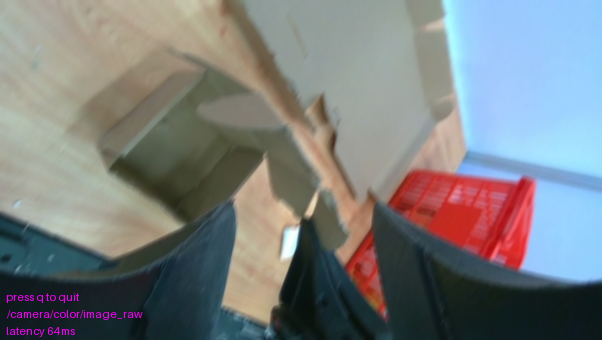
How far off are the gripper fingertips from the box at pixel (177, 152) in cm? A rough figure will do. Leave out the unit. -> 23
